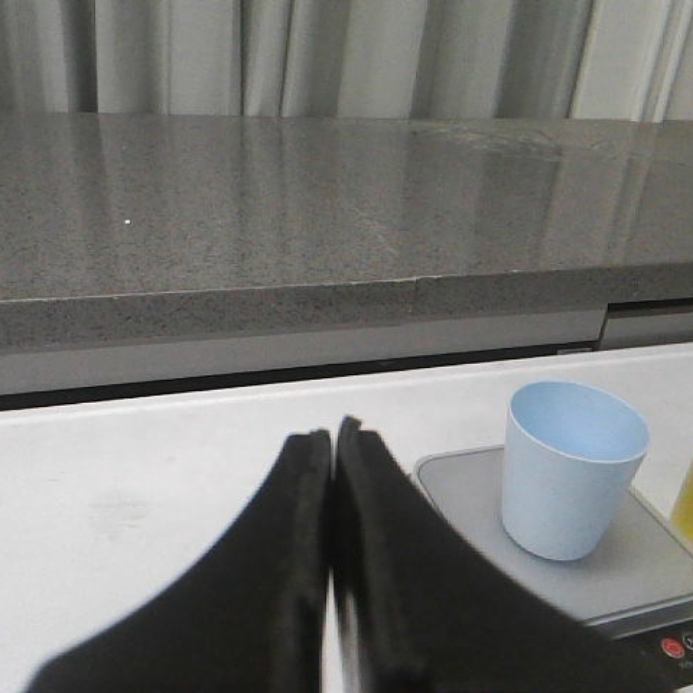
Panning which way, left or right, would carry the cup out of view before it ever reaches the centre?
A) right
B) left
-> B
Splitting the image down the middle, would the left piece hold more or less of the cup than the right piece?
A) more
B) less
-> B
